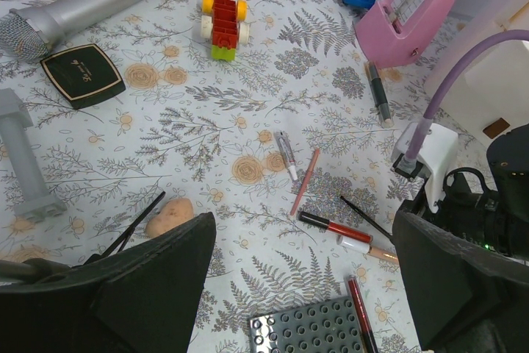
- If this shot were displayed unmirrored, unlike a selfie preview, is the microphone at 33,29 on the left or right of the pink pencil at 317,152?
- left
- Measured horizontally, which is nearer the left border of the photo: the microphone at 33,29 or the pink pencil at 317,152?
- the microphone
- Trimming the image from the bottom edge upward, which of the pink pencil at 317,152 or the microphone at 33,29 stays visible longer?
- the microphone
